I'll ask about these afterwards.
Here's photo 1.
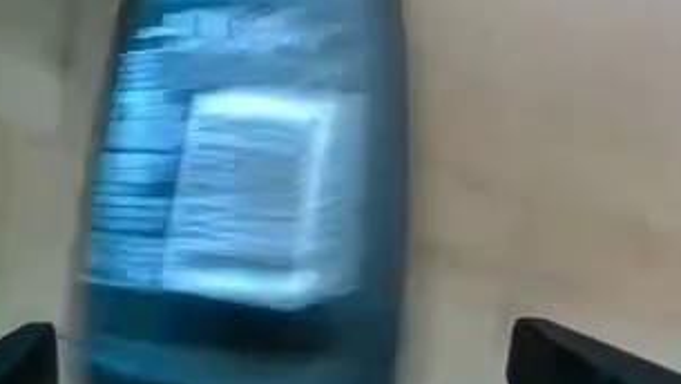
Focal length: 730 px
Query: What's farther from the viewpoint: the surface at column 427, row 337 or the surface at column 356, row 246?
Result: surface at column 427, row 337
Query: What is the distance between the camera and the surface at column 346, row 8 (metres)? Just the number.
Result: 0.088
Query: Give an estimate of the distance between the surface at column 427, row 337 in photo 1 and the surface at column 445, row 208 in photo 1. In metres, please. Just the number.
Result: 0.022
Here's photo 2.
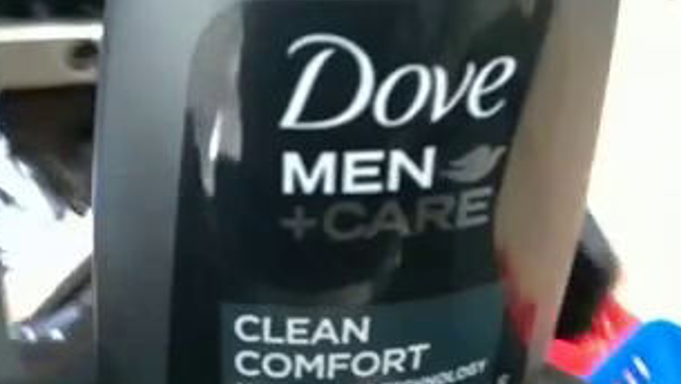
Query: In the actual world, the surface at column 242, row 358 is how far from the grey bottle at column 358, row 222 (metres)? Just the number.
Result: 0.017
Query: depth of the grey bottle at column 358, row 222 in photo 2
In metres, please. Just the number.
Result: 0.063
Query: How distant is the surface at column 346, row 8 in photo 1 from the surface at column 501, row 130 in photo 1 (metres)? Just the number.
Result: 0.033
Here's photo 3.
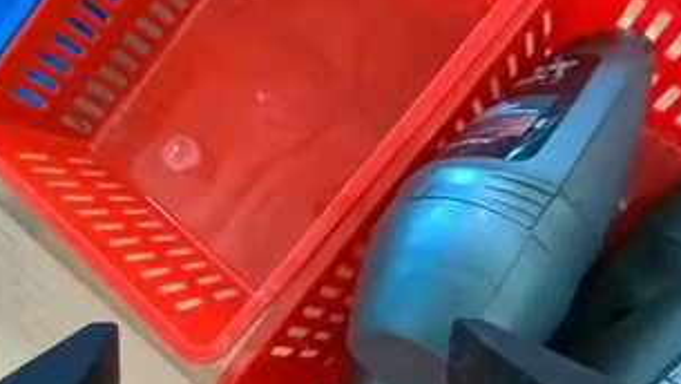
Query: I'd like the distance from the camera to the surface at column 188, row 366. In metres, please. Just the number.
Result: 0.246
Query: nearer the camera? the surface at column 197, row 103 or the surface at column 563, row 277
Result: surface at column 563, row 277
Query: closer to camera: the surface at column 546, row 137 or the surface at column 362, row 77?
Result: surface at column 546, row 137
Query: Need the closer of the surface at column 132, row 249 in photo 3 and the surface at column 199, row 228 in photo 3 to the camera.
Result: surface at column 132, row 249 in photo 3
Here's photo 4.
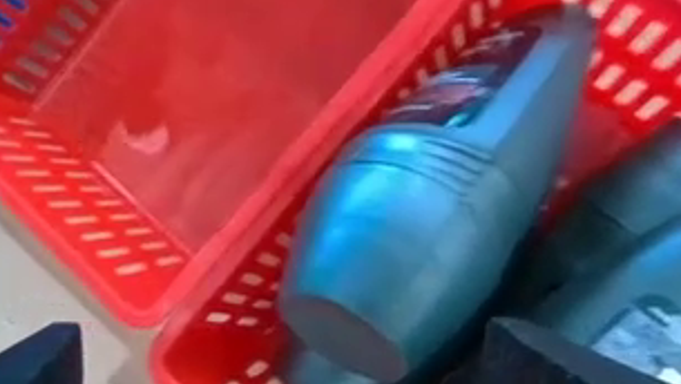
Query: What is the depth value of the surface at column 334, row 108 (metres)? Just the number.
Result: 0.180
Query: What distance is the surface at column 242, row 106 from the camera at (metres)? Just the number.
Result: 0.243
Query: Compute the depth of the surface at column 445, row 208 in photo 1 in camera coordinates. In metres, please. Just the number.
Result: 0.113
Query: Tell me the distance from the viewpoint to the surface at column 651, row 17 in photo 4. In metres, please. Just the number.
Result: 0.190
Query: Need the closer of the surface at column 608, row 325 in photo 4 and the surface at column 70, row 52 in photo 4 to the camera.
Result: surface at column 608, row 325 in photo 4
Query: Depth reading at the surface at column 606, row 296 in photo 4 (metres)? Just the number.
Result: 0.164
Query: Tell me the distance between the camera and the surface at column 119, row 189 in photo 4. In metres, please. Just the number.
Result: 0.241
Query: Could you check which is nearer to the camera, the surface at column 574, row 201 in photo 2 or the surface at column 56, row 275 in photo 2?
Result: surface at column 574, row 201 in photo 2
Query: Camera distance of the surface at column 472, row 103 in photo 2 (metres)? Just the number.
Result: 0.063
